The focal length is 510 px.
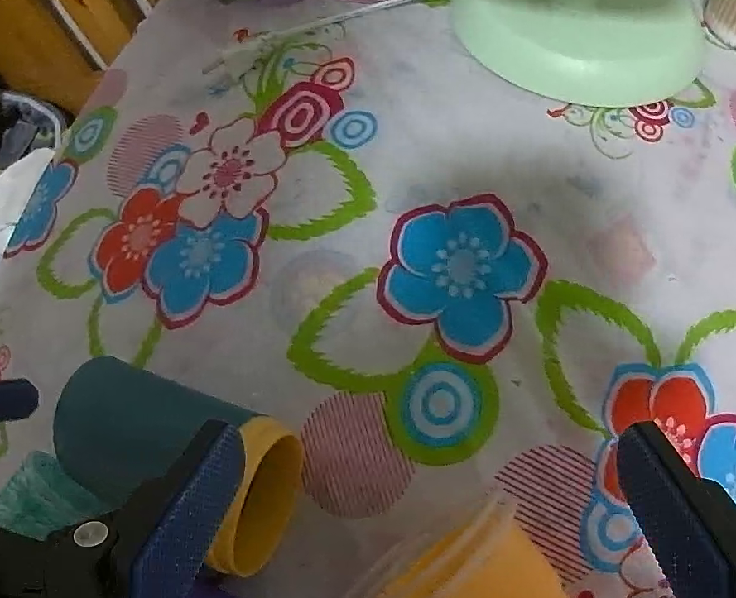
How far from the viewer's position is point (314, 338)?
0.784 ft

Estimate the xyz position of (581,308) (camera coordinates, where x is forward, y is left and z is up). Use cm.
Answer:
(21.8, -9.7, -0.5)

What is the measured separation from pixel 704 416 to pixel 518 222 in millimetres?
130

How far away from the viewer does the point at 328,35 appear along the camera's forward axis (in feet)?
1.029

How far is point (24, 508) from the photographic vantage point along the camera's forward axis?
181 mm

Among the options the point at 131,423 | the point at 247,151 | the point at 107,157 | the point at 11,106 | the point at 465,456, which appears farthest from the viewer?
the point at 11,106

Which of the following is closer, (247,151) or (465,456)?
(465,456)

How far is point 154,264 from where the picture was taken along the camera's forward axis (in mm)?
273

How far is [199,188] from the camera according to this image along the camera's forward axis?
0.286 metres

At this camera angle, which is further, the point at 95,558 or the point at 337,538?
the point at 337,538

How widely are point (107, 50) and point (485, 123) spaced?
0.570 m

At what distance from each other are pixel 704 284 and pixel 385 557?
0.644 feet

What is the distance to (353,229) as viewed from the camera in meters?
0.255

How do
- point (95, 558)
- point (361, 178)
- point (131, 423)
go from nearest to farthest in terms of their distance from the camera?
1. point (95, 558)
2. point (131, 423)
3. point (361, 178)

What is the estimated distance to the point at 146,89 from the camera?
0.332 meters

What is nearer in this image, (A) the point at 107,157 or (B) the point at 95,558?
(B) the point at 95,558

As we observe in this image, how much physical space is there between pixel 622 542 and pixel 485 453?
2.88 inches

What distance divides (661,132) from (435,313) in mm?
167

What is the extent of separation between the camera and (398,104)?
279 mm

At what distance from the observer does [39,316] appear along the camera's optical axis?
0.280 m

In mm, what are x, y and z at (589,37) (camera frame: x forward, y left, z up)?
(249, -126, 154)

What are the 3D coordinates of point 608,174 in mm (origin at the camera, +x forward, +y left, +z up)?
(239, -124, 66)

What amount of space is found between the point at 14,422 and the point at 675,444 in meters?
0.365
